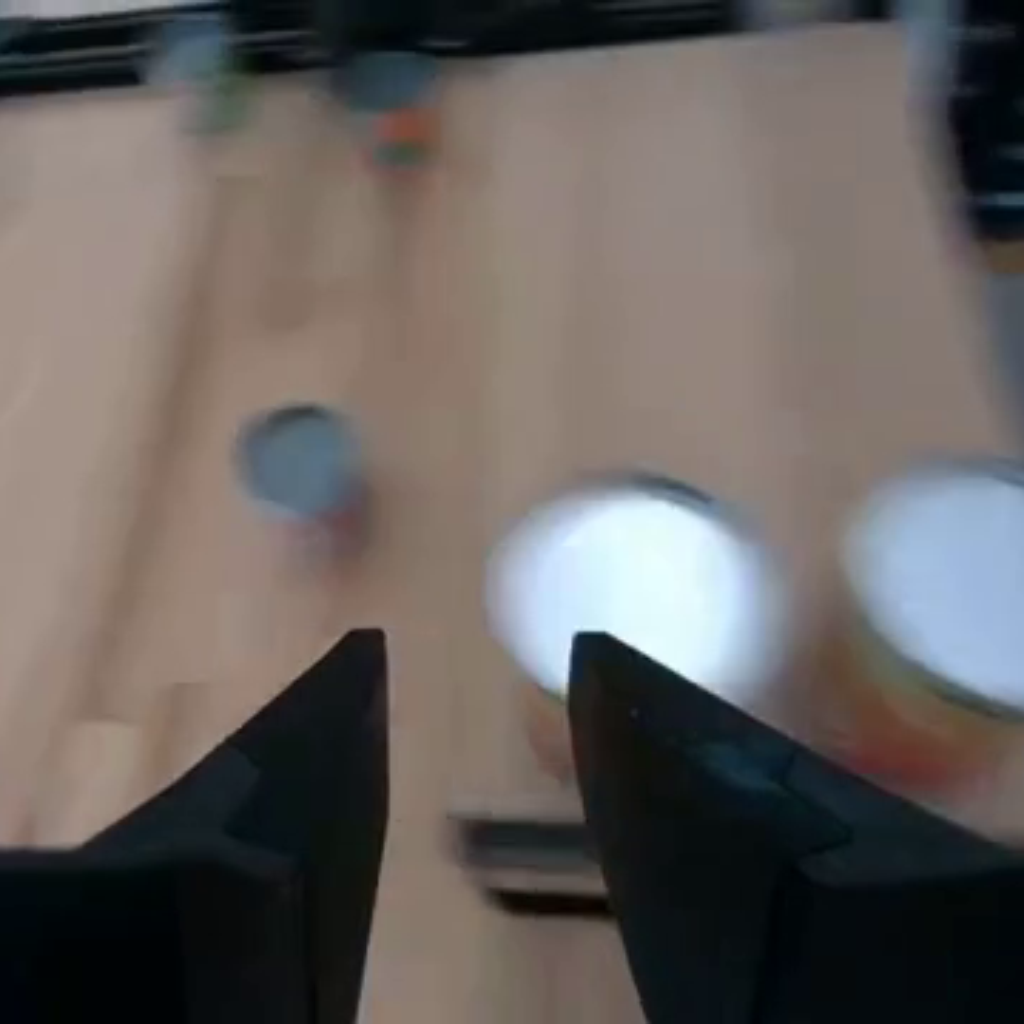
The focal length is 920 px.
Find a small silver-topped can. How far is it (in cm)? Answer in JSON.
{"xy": [297, 442], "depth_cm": 51.1}
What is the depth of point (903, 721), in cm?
24.9
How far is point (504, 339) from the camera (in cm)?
40.7
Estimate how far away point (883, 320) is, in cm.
37.8
